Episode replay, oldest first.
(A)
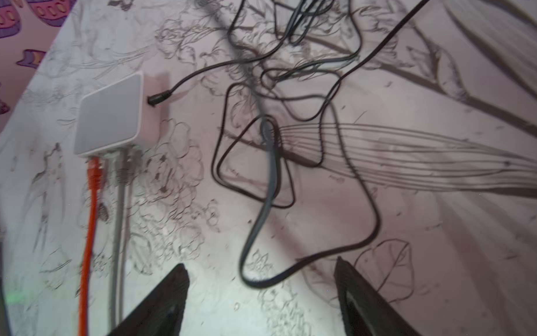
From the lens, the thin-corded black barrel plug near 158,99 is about 0.18 m away.
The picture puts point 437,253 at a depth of 0.11 m.
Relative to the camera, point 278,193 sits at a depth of 0.15 m.
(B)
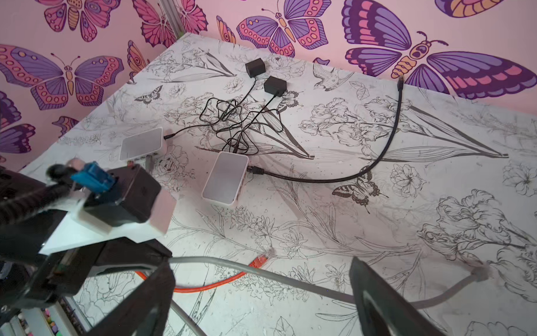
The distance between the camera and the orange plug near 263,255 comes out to 0.32 m.
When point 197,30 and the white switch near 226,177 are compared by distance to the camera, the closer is the white switch near 226,177.
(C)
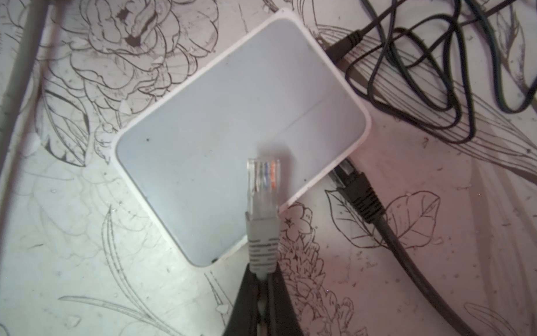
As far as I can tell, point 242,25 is 0.11 m from the camera.
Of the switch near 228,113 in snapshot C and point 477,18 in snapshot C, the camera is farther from point 477,18 in snapshot C.
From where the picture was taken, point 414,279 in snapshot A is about 0.11 m away.
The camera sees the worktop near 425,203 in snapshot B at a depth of 0.34 m.
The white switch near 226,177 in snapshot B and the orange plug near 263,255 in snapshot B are 0.15 m apart.
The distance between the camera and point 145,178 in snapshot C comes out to 0.08 m.
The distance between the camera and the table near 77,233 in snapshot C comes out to 0.10 m.
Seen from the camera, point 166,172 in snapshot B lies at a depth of 0.43 m.
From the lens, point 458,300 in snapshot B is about 0.28 m away.
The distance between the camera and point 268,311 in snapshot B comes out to 0.29 m.
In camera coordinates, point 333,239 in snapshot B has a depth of 0.33 m.
